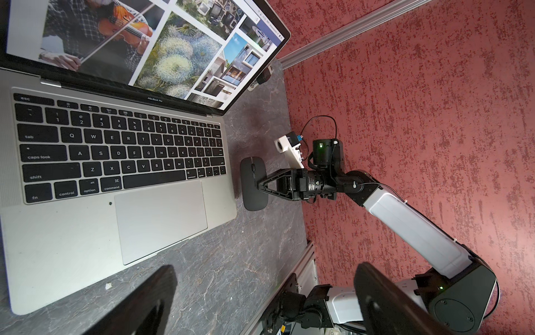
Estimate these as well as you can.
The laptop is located 0.283 m from the end effector's fingertips.
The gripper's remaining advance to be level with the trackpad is 0.160 m.
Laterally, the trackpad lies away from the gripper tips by 0.158 m to the left.
